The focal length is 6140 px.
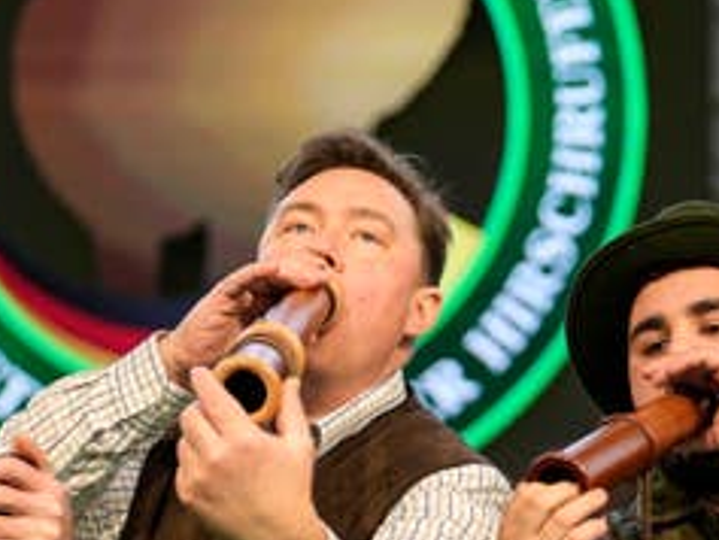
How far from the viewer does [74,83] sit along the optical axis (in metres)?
12.5

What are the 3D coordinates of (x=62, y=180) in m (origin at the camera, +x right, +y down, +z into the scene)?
(-0.60, -0.18, 12.42)

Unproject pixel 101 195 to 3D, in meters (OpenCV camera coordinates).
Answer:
(-0.52, -0.15, 12.38)

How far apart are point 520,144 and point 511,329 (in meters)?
0.38

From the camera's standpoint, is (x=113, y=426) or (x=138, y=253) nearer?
(x=113, y=426)

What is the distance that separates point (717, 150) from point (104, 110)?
56.9 inches

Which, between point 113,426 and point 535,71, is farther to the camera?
point 535,71

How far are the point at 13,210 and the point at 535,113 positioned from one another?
1.07 metres

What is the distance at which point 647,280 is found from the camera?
24.2 ft

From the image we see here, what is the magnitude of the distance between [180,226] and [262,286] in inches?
191

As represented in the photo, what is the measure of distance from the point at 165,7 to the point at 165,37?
0.21 ft

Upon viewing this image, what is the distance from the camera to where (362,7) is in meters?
12.5

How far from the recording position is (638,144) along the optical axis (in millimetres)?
12308

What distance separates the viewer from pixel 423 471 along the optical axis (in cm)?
741

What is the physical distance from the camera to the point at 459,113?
486 inches

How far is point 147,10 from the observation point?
1257 centimetres

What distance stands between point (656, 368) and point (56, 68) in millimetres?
5654

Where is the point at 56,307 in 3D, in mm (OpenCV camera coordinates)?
(-609, 76, 12312)

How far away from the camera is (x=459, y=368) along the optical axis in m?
12.2

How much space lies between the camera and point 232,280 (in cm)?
754
